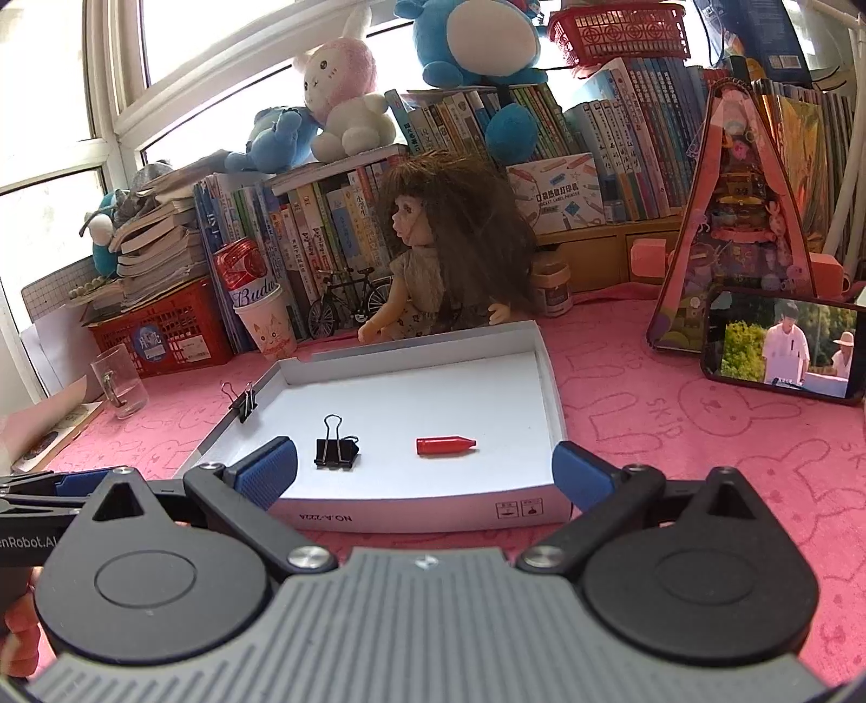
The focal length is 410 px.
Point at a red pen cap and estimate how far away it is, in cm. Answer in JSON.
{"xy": [428, 445], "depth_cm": 30.0}
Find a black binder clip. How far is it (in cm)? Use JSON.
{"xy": [338, 452], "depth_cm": 30.9}
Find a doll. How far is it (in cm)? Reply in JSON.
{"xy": [461, 272], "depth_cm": 42.6}
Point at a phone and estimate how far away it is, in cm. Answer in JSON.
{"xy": [768, 340], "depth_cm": 24.3}
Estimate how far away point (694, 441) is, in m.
0.234
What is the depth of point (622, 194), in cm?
46.4
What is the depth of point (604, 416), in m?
0.291
